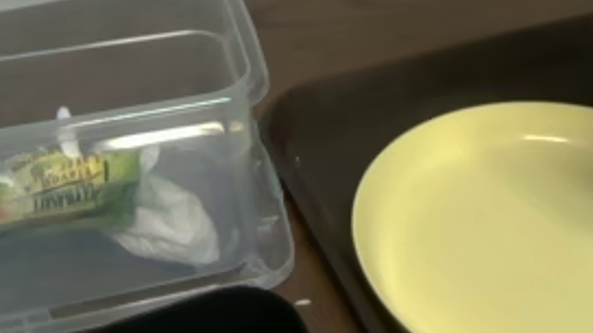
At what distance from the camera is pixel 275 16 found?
20.95 inches

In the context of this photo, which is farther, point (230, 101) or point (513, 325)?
point (513, 325)

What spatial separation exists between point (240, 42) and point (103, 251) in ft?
0.371

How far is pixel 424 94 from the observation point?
431mm

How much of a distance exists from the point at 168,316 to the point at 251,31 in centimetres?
11.8

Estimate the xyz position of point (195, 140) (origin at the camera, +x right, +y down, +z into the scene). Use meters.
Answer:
(-0.042, -0.011, 0.294)

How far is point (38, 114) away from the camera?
1.259 feet

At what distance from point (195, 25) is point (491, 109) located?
0.164 metres

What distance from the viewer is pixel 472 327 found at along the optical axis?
29.4 centimetres

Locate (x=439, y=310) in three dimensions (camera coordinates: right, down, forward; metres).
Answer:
(0.059, 0.059, 0.302)

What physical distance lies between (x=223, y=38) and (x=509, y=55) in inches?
8.33

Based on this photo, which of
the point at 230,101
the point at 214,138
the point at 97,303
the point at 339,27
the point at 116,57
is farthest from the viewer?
the point at 339,27

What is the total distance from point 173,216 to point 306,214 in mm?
66

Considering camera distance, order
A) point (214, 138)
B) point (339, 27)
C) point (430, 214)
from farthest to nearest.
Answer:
point (339, 27)
point (430, 214)
point (214, 138)

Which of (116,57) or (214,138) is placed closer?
(214,138)

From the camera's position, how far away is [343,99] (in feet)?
1.395

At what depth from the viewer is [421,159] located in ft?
1.195

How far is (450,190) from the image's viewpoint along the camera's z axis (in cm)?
35.8

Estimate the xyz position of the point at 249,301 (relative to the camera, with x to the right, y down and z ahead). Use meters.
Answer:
(-0.017, 0.049, 0.264)

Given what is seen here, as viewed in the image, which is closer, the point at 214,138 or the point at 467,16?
the point at 214,138

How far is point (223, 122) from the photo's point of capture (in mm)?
275

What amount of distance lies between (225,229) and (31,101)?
0.139 metres

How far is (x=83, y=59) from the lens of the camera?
0.369 metres
